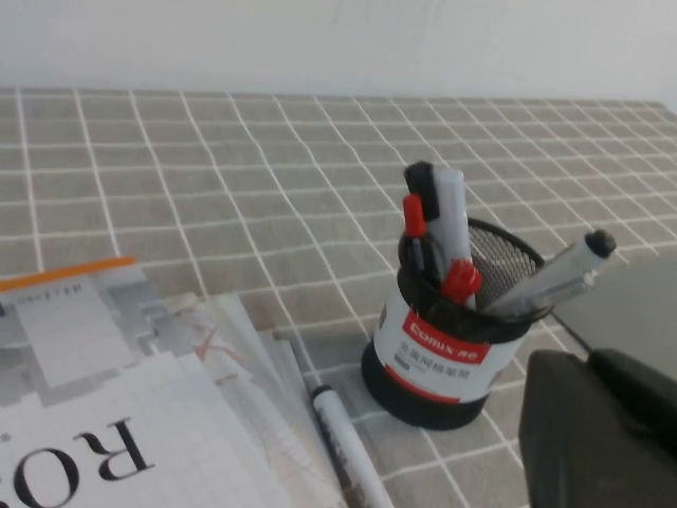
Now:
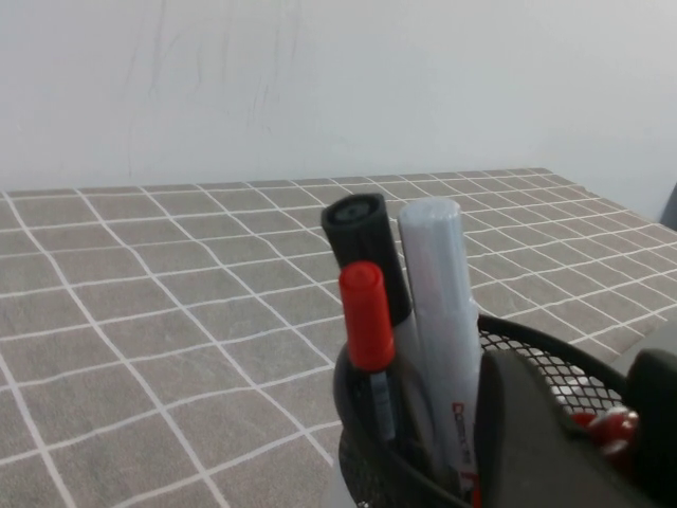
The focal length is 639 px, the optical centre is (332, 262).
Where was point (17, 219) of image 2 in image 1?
[237, 115]
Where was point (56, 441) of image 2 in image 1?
[263, 251]
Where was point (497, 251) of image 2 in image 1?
[574, 176]
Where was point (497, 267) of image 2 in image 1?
[568, 189]
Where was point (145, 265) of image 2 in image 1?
[313, 156]
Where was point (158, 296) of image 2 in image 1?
[319, 179]
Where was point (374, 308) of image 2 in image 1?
[416, 213]
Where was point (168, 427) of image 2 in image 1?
[320, 255]
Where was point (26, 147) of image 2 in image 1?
[244, 61]
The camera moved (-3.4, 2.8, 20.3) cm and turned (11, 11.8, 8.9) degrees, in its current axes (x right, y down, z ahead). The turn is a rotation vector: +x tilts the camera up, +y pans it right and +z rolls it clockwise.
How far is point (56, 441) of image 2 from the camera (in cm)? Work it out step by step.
Match in image 1: (263, 251)
Lens distortion: small
Corrected for the turn = (263, 251) rotated by (-11, -11.8, -8.9) degrees = (131, 399)
Parallax in x = 131 − 56 = 75 px
Pixels from centre = 131 − 332 = -201 px
Depth = (focal length × move right − pixels from centre × move ahead) ÷ parallax = (639 × (-3.4) − (-201) × 20.3) ÷ 75 = (-2172.6 − (-4080.3)) ÷ 75 = 1907.7 ÷ 75 = 25.4 cm
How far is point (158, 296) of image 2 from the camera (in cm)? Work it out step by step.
Match in image 1: (319, 179)
Lens distortion: small
Corrected for the turn = (319, 179) rotated by (-11, -11.8, -8.9) degrees = (182, 315)
Parallax in x = 182 − 158 = 24 px
Pixels from centre = 182 − 332 = -150 px
Depth = (focal length × move right − pixels from centre × move ahead) ÷ parallax = (639 × (-3.4) − (-150) × 20.3) ÷ 24 = (-2172.6 − (-3045)) ÷ 24 = 872.4 ÷ 24 = 36.4 cm
